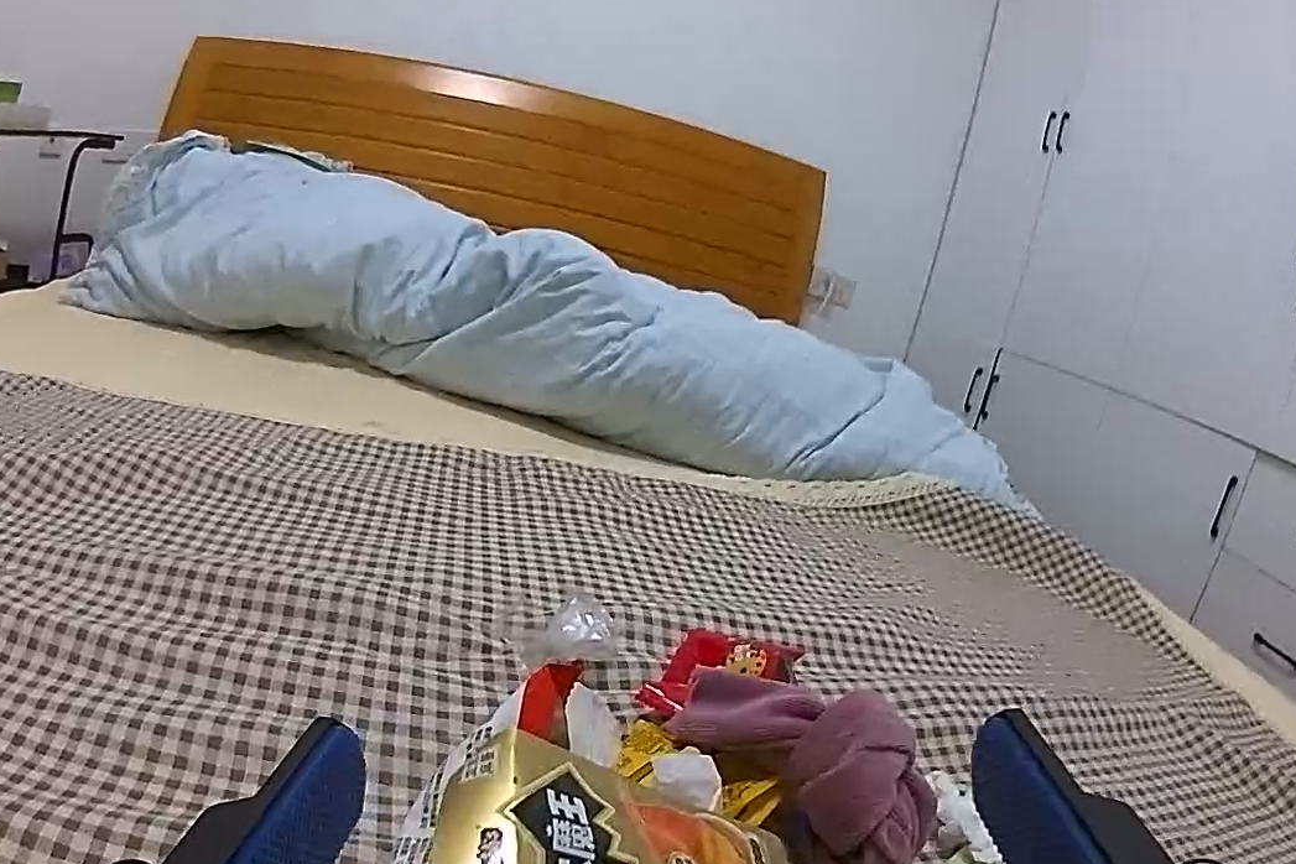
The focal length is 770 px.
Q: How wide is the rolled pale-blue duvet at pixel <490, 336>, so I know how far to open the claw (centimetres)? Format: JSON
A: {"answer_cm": 22.0}
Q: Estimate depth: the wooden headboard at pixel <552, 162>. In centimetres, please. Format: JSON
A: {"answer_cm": 175.7}
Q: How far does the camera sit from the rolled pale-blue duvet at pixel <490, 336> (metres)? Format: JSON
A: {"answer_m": 0.886}
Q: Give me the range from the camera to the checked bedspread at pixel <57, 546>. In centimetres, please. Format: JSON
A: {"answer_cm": 35.3}
